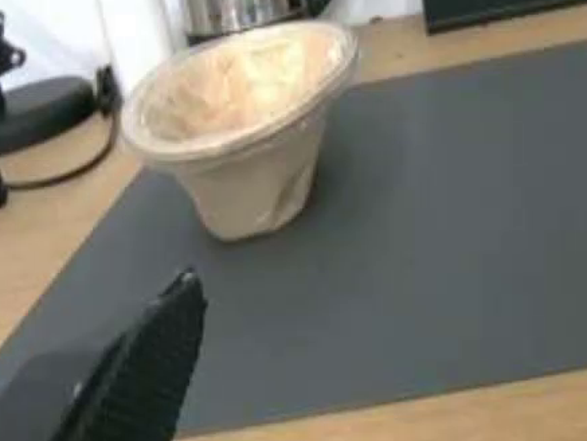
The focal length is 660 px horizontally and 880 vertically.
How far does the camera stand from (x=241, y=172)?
368 mm

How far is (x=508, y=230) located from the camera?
333 millimetres

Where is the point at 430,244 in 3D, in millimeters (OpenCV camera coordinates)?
(73, 10, 344)

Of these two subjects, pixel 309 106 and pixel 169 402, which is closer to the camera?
pixel 169 402

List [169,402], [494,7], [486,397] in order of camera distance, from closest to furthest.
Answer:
1. [169,402]
2. [486,397]
3. [494,7]

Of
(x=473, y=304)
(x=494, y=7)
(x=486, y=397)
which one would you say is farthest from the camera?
(x=494, y=7)

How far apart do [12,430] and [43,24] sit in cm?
90.8

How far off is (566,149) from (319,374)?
21.3 cm

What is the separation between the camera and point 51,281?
43.0cm

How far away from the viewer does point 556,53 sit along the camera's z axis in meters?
0.559

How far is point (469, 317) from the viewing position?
0.927ft

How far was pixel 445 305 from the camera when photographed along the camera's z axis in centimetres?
29.5

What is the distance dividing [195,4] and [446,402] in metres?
0.564

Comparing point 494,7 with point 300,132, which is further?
point 494,7

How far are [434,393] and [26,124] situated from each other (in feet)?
1.851

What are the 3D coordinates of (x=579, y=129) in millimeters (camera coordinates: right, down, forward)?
(189, -45, 413)

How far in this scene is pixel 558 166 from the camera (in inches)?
14.84

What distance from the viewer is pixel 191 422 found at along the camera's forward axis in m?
0.280

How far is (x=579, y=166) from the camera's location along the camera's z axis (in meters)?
0.369

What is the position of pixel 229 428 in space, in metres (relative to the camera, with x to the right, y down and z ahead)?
(-0.024, 0.062, 0.269)

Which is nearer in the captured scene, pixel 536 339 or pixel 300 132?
pixel 536 339

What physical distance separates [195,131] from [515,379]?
28.2cm

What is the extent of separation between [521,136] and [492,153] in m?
0.030
